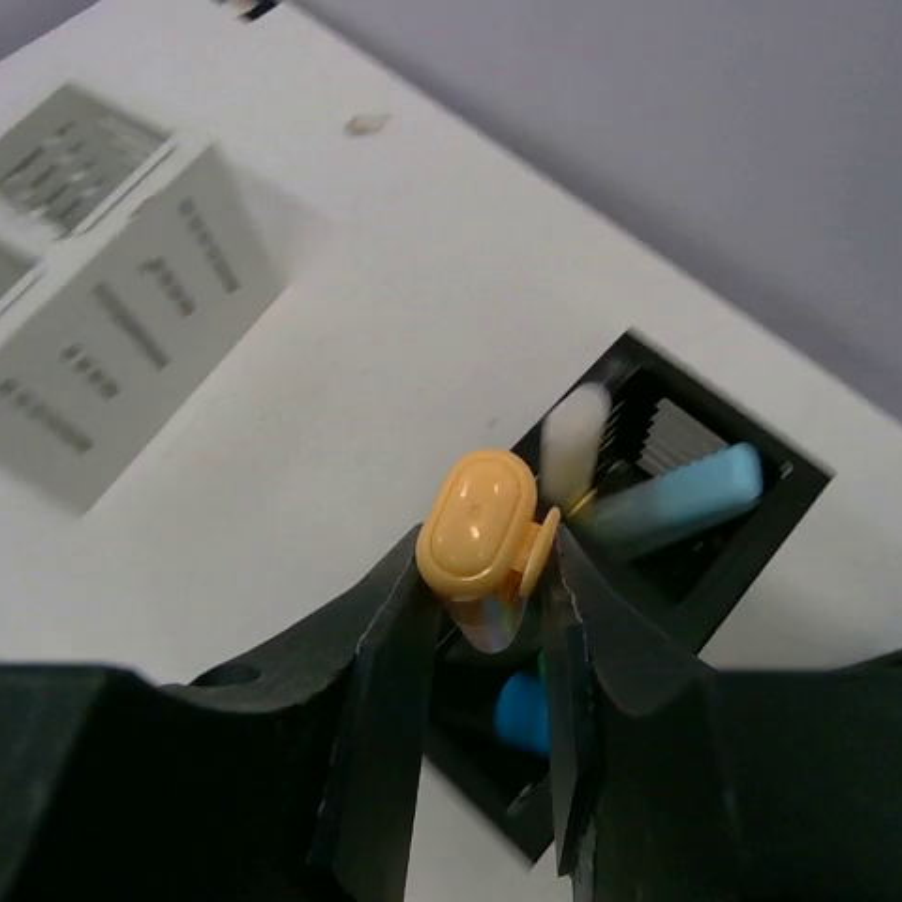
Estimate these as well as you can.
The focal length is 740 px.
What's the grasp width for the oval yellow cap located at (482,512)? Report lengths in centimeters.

1.6 centimeters or so.

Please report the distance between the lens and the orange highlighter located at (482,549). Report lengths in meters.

I'd estimate 0.120 meters.

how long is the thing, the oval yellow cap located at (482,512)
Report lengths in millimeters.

My estimate is 26 millimeters.

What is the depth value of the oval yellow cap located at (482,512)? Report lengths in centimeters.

The oval yellow cap located at (482,512) sits about 12.3 centimeters away.

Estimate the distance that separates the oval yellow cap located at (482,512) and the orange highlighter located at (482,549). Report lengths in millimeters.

Approximately 7 millimeters.

